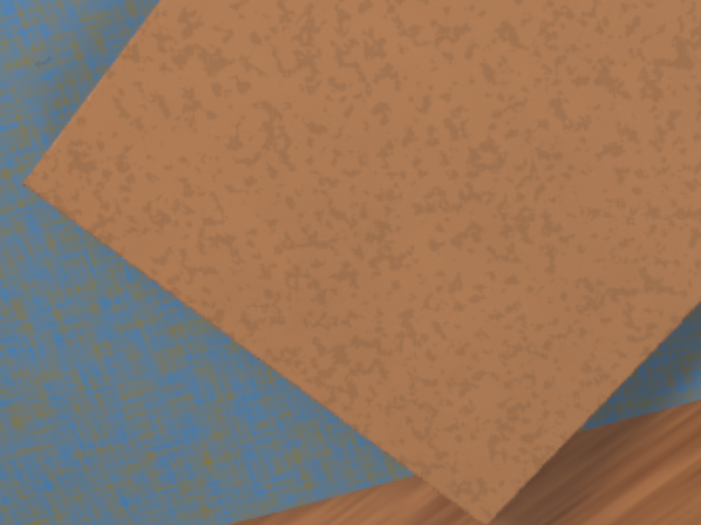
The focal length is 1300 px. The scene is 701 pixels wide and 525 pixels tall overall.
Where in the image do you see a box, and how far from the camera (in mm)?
[509, 105], 372 mm

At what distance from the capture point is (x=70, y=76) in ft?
1.335

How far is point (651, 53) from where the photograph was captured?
0.364 metres

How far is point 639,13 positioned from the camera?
0.361m

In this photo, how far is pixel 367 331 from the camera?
39.6 centimetres

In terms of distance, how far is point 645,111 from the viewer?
36.9 centimetres

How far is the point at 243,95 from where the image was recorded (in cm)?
37.7

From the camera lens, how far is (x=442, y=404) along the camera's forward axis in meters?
0.402

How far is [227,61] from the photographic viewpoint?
14.74 inches

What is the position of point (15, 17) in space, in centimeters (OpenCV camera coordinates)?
(-9.8, -7.2, 40.3)
